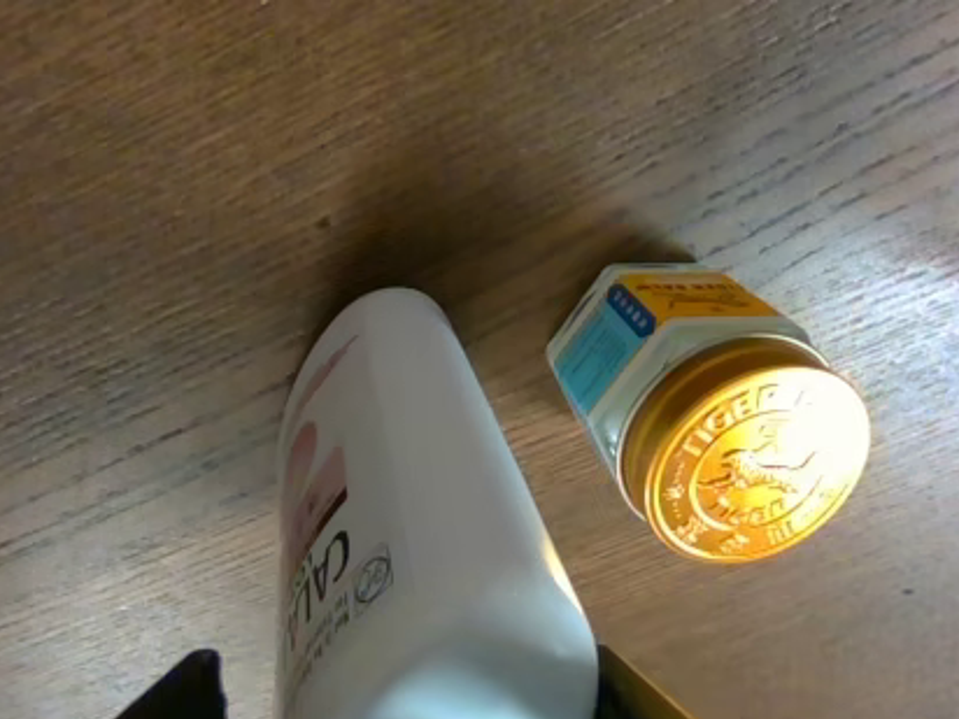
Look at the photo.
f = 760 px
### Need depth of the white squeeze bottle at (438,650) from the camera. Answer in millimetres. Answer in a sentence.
The distance from the camera to the white squeeze bottle at (438,650) is 77 mm.

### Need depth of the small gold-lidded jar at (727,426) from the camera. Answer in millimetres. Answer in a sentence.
The distance from the camera to the small gold-lidded jar at (727,426) is 117 mm.

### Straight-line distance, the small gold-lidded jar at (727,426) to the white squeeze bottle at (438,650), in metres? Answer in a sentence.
As the crow flies, the small gold-lidded jar at (727,426) to the white squeeze bottle at (438,650) is 0.065 m.

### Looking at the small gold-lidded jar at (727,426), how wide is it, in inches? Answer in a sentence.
The breadth of the small gold-lidded jar at (727,426) is about 1.5 in.

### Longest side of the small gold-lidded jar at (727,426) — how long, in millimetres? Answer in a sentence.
The length of the small gold-lidded jar at (727,426) is about 60 mm.

